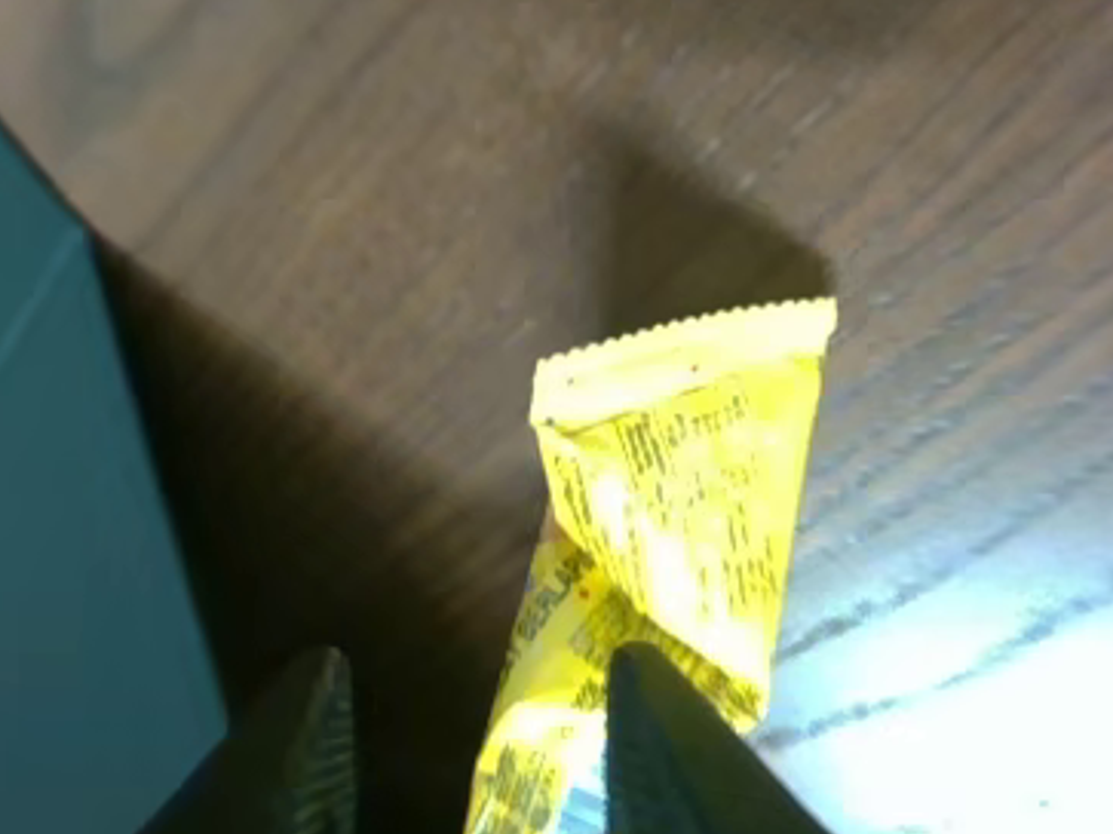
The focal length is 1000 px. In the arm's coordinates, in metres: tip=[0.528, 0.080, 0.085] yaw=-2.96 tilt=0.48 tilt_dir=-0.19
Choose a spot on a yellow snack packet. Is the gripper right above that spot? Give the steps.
Yellow snack packet: pixel (676, 406)
Where the gripper would land: (644, 496)
Error right in the picture ≈ 0.002 m
Error up in the picture ≈ 0.013 m
Picture right, in the arm's axes = (cos(yaw), sin(yaw)) = (cos(-2.96), sin(-2.96)) = (-0.984, -0.181)
Picture up, in the arm's axes = (-sin(yaw), cos(yaw)) = (0.181, -0.984)
Move = error right × picture right + error up × picture up = 0.002 × (-0.984, -0.181) + 0.013 × (0.181, -0.984) = (0.000, -0.013) m
Target = tip + move = (0.528, 0.080) + (0.000, -0.013) = (0.528, 0.067) m
Distance to move = √(0.000² + (-0.013)²) = 0.013 m
Lined up (within 0.02 m)? 0.013 < 0.02, so yes
